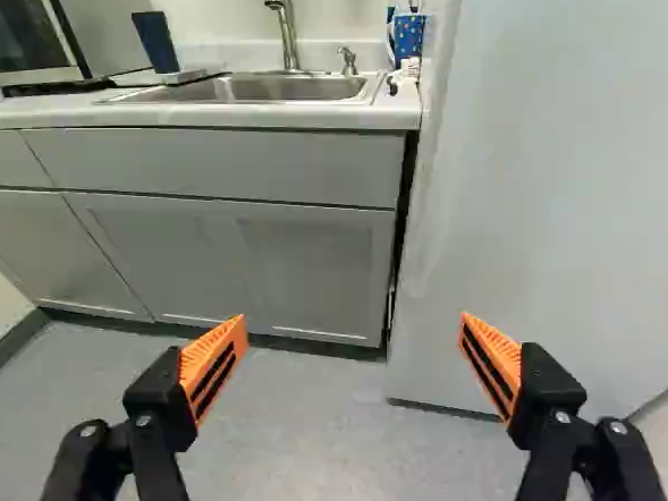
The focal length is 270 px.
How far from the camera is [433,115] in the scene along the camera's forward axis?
1.161 feet

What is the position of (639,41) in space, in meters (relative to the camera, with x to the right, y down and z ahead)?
(0.336, -0.232, 0.269)

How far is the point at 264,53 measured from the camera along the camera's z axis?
983 mm

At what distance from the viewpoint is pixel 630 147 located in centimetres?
32.8

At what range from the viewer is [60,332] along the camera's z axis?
1.138 meters

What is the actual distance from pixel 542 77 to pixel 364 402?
2.837ft

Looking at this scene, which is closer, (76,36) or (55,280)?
(76,36)

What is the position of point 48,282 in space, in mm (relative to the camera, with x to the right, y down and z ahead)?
(-1099, 126, 1073)

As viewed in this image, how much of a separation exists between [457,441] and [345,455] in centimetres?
31.9

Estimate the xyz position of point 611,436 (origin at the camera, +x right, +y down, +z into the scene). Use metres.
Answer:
(0.101, 0.068, 0.086)

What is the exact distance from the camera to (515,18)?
0.286 m

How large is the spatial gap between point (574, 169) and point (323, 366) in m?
0.853

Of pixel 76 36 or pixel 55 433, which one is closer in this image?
pixel 76 36

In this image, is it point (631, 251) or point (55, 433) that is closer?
point (631, 251)

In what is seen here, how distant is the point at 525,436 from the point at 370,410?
0.807 metres

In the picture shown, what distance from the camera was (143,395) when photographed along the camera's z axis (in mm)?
106

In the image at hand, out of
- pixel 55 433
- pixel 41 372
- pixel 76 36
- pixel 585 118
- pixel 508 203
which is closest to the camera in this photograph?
pixel 585 118

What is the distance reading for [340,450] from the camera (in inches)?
28.44

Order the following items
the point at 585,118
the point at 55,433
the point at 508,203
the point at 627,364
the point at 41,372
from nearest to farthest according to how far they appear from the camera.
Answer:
1. the point at 585,118
2. the point at 508,203
3. the point at 627,364
4. the point at 55,433
5. the point at 41,372

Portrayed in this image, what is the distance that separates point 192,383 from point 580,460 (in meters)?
0.162

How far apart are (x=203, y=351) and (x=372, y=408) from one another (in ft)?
2.667

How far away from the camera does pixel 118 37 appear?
832mm

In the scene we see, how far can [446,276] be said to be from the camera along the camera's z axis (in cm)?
50.3
